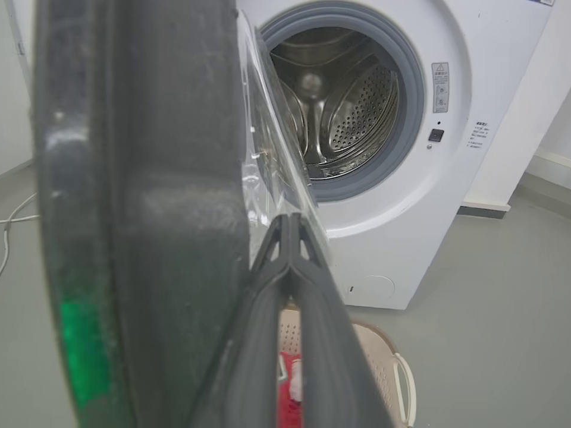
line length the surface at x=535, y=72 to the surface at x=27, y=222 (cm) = 177.7
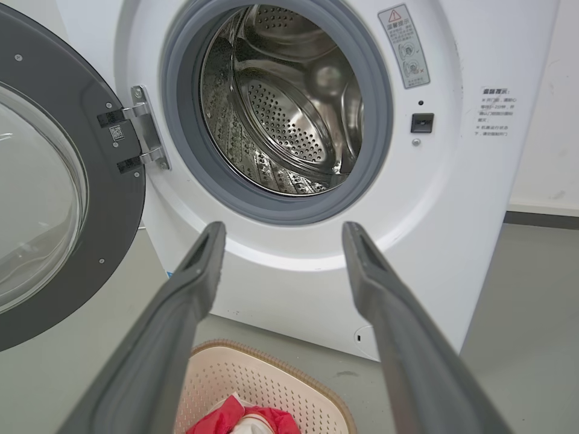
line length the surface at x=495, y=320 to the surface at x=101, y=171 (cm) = 82.3
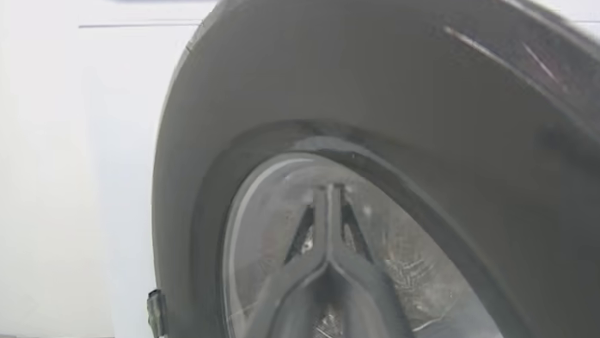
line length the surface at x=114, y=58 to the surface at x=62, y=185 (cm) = 76.9
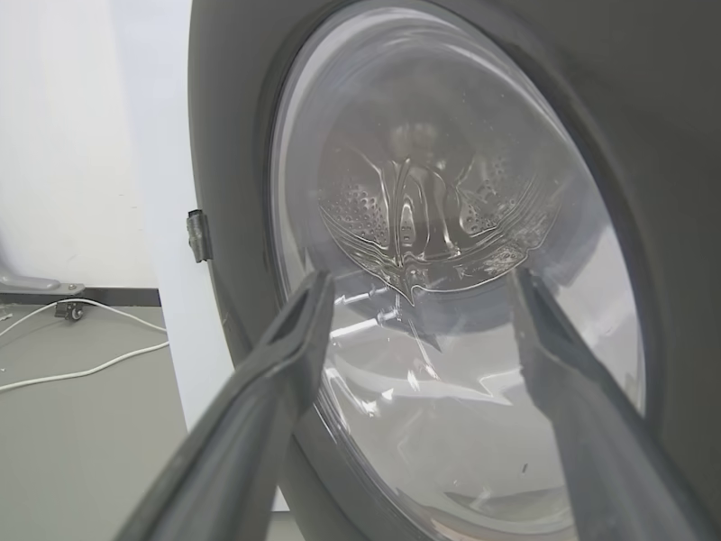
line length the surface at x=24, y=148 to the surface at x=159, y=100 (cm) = 85.2
